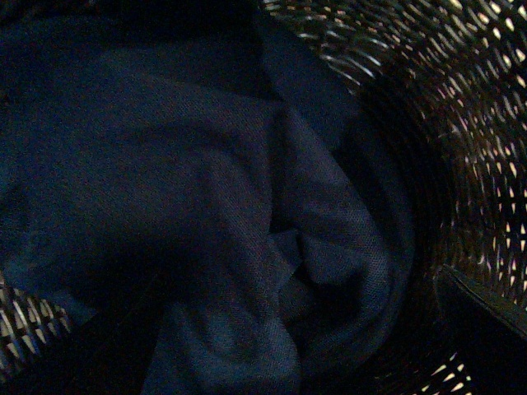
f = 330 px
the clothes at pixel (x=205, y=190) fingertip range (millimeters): 42
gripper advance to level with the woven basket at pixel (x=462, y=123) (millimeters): 152
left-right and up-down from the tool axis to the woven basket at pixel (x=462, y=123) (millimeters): 132 right; 2 up
